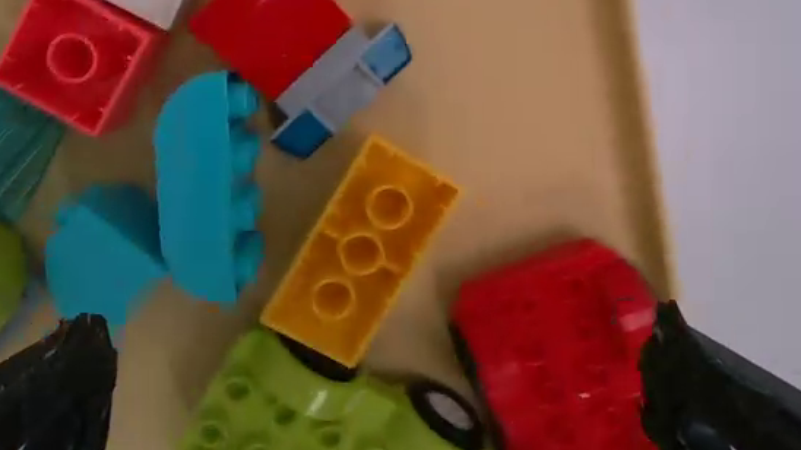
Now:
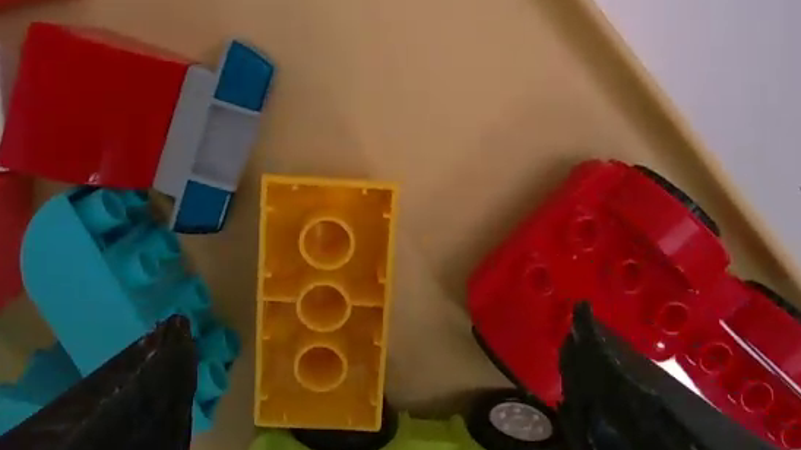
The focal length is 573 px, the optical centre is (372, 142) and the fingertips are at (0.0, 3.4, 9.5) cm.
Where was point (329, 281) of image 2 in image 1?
[375, 236]
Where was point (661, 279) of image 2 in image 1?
[606, 346]
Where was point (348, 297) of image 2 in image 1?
[383, 255]
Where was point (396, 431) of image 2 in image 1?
[358, 377]
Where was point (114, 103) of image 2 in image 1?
[291, 24]
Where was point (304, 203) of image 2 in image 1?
[387, 170]
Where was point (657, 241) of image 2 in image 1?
[618, 317]
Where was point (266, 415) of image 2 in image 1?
[271, 317]
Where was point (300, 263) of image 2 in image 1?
[359, 213]
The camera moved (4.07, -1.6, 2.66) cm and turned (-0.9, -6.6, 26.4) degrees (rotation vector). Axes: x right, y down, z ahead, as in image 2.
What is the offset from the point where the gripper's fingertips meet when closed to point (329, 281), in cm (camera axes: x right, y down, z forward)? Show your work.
Match in image 1: (375, 236)
Lens distortion: small
With the camera's turn undone = (375, 236) rotated by (0.9, 6.6, -26.4) degrees = (479, 202)
Shift in x = 479 - 329 = 150 px
Pixels from centre = 479 - 372 = 107 px
Depth = (focal length * move right - pixels from centre * move ahead) / shift = (573 * 4.07 - 107 * 2.66) / 150 = (2332.11 - 284.62) / 150 = 2047.49 / 150 = 13.6 cm
Right of the camera = (x - centre x) * depth / focal length = (329 - 372) * 13.6 / 573 = -1.0 cm
Down from the camera = (y - centre y) * depth / focal length = (281 - 142) * 13.6 / 573 = 3.3 cm
From the fingertips = (right, down, depth) - fingertips = (-1.0, 3.3, 13.6) - (0.0, 3.4, 9.5) = (-1.0, -0.1, 4.1) cm
Between the fingers? no
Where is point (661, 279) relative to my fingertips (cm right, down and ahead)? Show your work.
Match in image 1: (606, 346)
Lens distortion: small
With the camera's turn undone = (606, 346) rotated by (0.9, 6.6, -26.4) degrees = (754, 201)
Shift in x = 754 - 661 = 93 px
Pixels from centre = 754 - 372 = 382 px
Depth = (focal length * move right - pixels from centre * move ahead) / shift = (573 * 4.07 - 382 * 2.66) / 93 = (2332.11 - 1016.12) / 93 = 1315.99 / 93 = 14.2 cm
Right of the camera = (x - centre x) * depth / focal length = (661 - 372) * 14.2 / 573 = 7.2 cm
Down from the camera = (y - centre y) * depth / focal length = (279 - 142) * 14.2 / 573 = 3.4 cm
From the fingertips = (right, down, depth) - fingertips = (7.2, 3.4, 14.2) - (0.0, 3.4, 9.5) = (7.2, 0.0, 4.7) cm
Between the fingers? no
